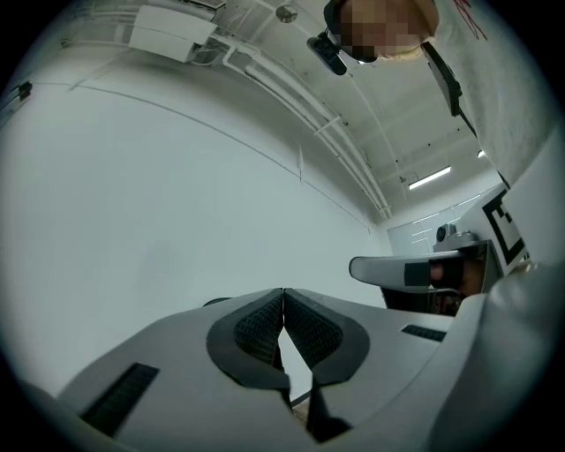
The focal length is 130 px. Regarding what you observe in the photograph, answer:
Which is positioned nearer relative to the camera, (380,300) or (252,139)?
(252,139)

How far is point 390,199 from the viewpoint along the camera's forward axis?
373.9 centimetres

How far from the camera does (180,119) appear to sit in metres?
0.689

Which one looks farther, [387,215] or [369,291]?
[387,215]

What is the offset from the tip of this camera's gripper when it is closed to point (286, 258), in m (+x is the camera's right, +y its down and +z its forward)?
(0.017, 0.207, 0.896)

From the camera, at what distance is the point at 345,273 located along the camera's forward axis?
5.178 ft

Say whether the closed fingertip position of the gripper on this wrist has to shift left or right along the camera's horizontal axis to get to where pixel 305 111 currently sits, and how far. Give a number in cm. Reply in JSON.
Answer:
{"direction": "right", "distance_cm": 25.7}

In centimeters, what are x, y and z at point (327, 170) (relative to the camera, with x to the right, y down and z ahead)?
(76.8, -92.5, 213.5)

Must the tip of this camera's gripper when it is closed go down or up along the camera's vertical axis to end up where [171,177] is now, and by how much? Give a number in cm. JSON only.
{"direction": "up", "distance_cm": 32.5}

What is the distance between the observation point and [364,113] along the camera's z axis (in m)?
1.996

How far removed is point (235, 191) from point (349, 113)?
2.879 meters

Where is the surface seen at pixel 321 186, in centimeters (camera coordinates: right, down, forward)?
(53.4, -52.6, 177.2)

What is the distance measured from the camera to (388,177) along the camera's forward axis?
3265 millimetres

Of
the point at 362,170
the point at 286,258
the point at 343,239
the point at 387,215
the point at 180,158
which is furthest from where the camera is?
the point at 387,215

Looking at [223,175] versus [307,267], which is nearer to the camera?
[223,175]

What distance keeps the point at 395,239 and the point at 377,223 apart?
2.576 feet

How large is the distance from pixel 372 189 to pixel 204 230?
329.8cm

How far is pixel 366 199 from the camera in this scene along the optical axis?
144.80 inches

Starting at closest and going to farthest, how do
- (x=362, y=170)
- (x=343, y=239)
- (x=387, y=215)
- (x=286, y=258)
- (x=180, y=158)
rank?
1. (x=180, y=158)
2. (x=286, y=258)
3. (x=343, y=239)
4. (x=362, y=170)
5. (x=387, y=215)

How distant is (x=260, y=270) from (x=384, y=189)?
4.837 meters

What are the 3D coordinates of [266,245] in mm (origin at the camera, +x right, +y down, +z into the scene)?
(-120, 150, 917)

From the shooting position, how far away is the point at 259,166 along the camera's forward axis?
1.087m

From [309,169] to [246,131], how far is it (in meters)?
0.924

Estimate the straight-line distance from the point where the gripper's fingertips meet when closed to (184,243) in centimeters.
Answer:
69.6

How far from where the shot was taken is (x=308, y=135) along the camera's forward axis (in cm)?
210.7

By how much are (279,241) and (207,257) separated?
0.528 m

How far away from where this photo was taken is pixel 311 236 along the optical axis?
1295mm
